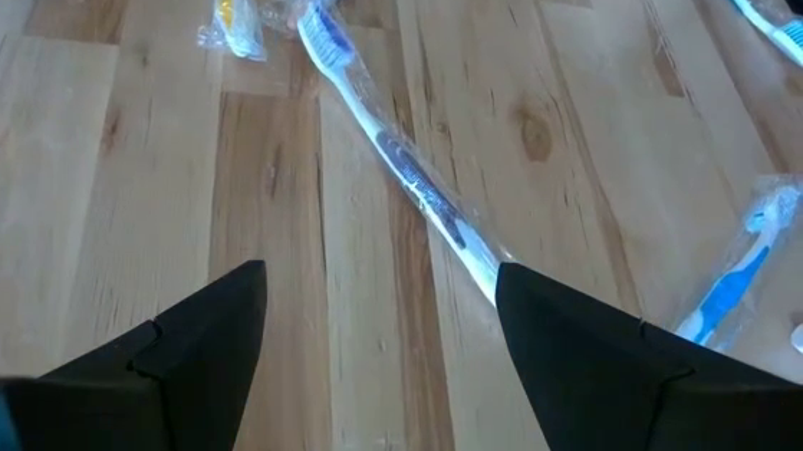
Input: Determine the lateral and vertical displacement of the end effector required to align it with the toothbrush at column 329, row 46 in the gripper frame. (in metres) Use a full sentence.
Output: It's 0.018 m left and 0.053 m up in the gripper's frame.
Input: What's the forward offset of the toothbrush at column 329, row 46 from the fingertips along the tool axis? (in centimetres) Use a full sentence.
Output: The remaining forward travel before the fingers are even with the toothbrush at column 329, row 46 is 11.7 cm.
